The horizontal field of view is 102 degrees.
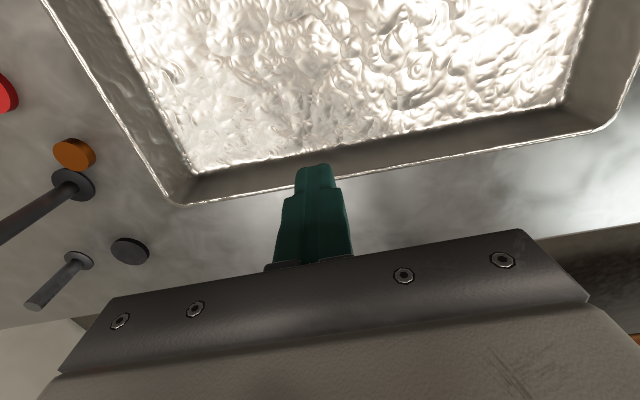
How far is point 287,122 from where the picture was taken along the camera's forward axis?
1.040 feet

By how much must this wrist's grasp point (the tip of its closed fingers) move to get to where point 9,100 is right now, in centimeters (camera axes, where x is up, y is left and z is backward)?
(10.1, 34.9, -14.3)

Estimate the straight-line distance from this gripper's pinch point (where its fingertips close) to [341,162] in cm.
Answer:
16.7

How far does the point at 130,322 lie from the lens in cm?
6.5

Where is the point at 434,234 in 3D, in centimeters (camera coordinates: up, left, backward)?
(-5.6, -18.7, -42.7)

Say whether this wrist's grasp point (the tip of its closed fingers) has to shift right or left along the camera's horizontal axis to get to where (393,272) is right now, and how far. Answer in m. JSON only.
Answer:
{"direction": "right", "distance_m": 0.019}

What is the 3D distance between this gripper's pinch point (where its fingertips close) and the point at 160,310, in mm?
102

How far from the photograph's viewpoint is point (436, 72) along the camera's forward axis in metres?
0.289

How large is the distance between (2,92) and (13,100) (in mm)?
10

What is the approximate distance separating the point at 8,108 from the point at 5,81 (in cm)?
3.0

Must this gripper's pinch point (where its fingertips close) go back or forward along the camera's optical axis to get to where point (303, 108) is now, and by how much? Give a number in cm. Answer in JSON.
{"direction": "forward", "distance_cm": 15.6}

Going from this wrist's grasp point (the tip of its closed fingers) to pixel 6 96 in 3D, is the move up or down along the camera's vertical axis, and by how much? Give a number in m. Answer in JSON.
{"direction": "up", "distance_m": 0.104}

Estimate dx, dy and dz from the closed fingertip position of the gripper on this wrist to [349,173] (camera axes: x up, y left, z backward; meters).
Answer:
(0.019, -0.035, -0.145)

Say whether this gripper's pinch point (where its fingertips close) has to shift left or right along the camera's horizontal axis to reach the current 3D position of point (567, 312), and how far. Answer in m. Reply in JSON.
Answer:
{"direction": "right", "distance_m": 0.044}

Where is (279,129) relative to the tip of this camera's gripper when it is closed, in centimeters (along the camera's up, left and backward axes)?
(7.5, 4.8, -16.9)

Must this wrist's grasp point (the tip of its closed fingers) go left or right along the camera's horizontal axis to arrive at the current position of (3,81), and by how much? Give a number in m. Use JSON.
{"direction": "left", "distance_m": 0.347}

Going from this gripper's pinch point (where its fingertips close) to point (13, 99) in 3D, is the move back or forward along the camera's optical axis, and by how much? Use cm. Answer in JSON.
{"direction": "forward", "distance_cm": 14.6}

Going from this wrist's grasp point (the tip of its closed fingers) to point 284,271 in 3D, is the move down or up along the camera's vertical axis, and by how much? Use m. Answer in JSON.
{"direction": "down", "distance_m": 0.030}

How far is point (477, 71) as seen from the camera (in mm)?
289
